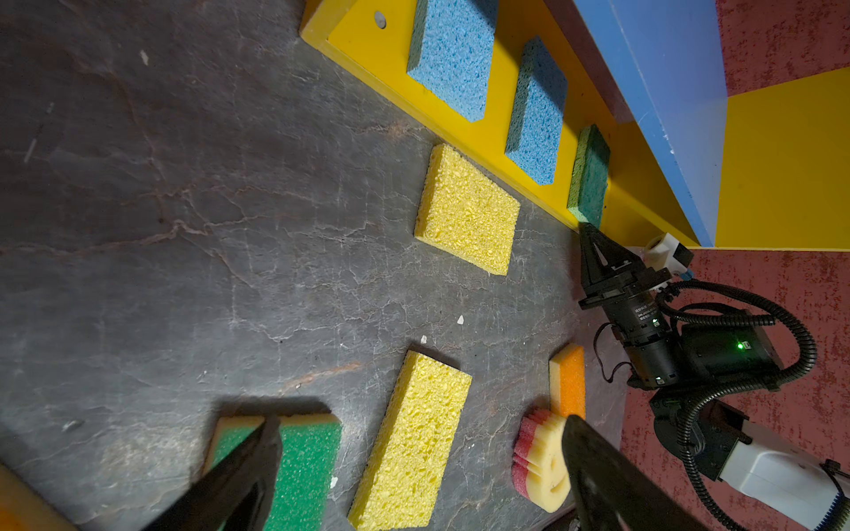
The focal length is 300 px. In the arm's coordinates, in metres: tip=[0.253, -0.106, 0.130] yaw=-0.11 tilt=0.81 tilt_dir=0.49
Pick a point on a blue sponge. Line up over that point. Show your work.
Blue sponge: pixel (450, 59)
Spot straight below the gripper: (289, 344)
Gap right in the image ≈ 0.113 m
Gap up in the image ≈ 0.191 m
Image right, in the arm's axes = (cos(yaw), sin(yaw)) = (cos(-0.11), sin(-0.11)) = (0.994, -0.110)
Image up, in the arm's axes = (-sin(yaw), cos(yaw)) = (0.110, 0.994)
Move = gap right × image right + gap up × image up = 0.113 × (0.994, -0.110) + 0.191 × (0.110, 0.994) = (0.133, 0.177) m
Goal = tip + move = (0.253, -0.106) + (0.133, 0.177) = (0.386, 0.071) m
Length of the move = √(0.133² + 0.177²) = 0.221 m
Lined up before moving (within 0.02 m)? 0.221 ≥ 0.02, so no
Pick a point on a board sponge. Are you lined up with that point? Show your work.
Board sponge: pixel (403, 476)
Spot straight below the gripper: (289, 344)
Gap right in the image ≈ 0.077 m
Gap up in the image ≈ -0.109 m
Image right, in the arm's axes = (cos(yaw), sin(yaw)) = (cos(-0.11), sin(-0.11)) = (0.994, -0.110)
Image up, in the arm's axes = (-sin(yaw), cos(yaw)) = (0.110, 0.994)
Move = gap right × image right + gap up × image up = 0.077 × (0.994, -0.110) + (-0.109) × (0.110, 0.994) = (0.065, -0.117) m
Goal = tip + move = (0.253, -0.106) + (0.065, -0.117) = (0.318, -0.223) m
Length of the move = √(0.065² + (-0.117)²) = 0.134 m
Lined up (within 0.02 m)? 0.134 ≥ 0.02, so no
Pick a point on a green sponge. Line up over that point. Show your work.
Green sponge: pixel (589, 185)
Spot straight below the gripper: (289, 344)
Gap right in the image ≈ 0.373 m
Gap up in the image ≈ 0.134 m
Image right, in the arm's axes = (cos(yaw), sin(yaw)) = (cos(-0.11), sin(-0.11)) = (0.994, -0.110)
Image up, in the arm's axes = (-sin(yaw), cos(yaw)) = (0.110, 0.994)
Move = gap right × image right + gap up × image up = 0.373 × (0.994, -0.110) + 0.134 × (0.110, 0.994) = (0.386, 0.092) m
Goal = tip + move = (0.253, -0.106) + (0.386, 0.092) = (0.639, -0.014) m
Length of the move = √(0.386² + 0.092²) = 0.397 m
Lined up before moving (within 0.02 m)? 0.397 ≥ 0.02, so no
